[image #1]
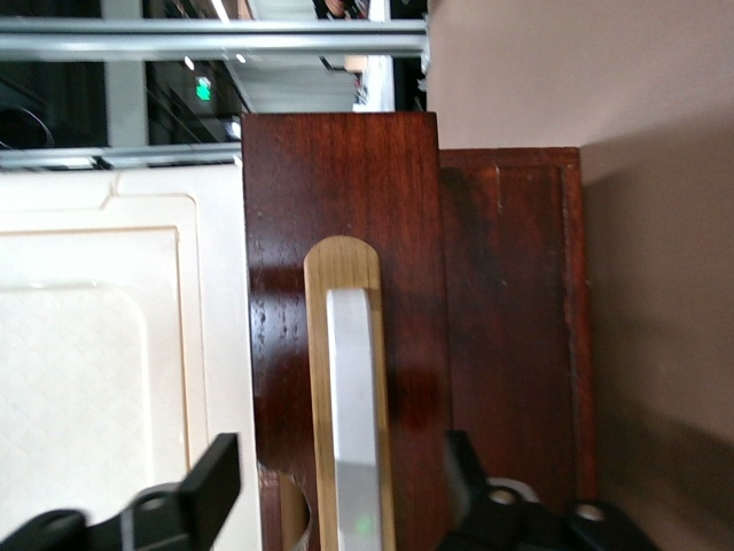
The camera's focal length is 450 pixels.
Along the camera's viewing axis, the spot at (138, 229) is 10 inches out.
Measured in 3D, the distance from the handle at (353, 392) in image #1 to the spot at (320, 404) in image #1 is 1 inch.
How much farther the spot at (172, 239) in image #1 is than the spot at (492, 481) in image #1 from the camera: 6 inches.
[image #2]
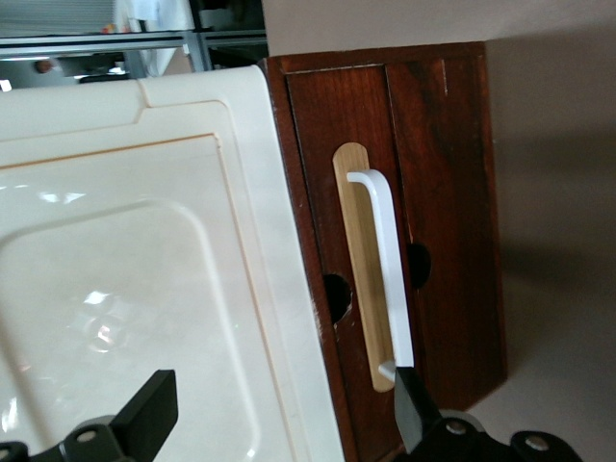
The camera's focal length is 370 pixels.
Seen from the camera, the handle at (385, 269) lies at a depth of 11 inches.
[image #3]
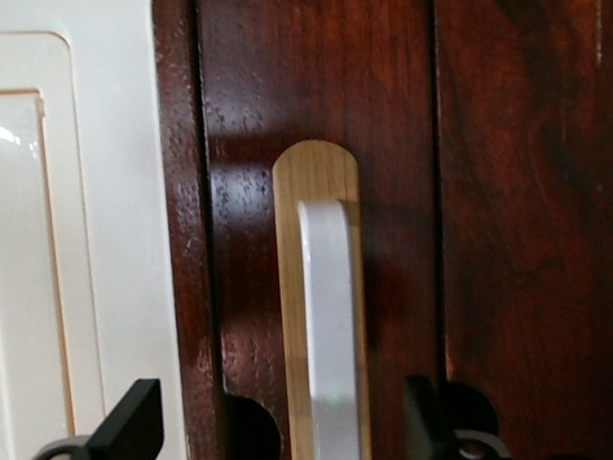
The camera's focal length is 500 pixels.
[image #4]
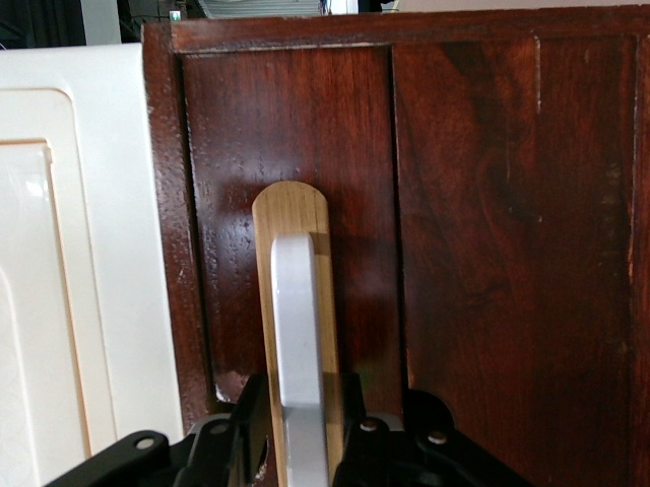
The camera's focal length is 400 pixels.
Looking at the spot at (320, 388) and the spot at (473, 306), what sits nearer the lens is the spot at (320, 388).
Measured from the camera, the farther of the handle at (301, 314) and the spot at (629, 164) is the spot at (629, 164).
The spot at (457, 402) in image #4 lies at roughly 7 inches from the camera.
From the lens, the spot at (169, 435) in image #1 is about 10 inches away.
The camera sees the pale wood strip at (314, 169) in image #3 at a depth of 7 inches.
